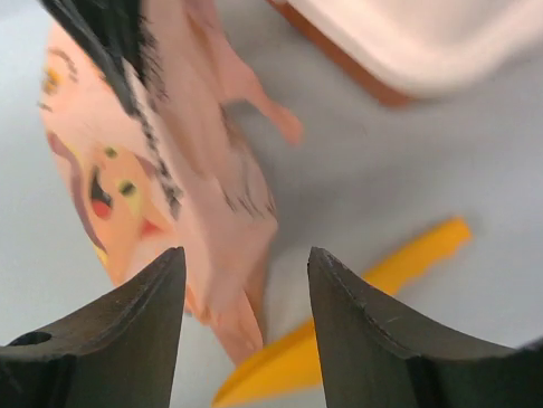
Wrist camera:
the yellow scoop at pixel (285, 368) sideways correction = right 2.4 cm
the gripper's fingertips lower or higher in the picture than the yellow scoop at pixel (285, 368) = higher
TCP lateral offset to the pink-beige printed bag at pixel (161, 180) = left 4.0 cm
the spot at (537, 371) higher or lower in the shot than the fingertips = lower
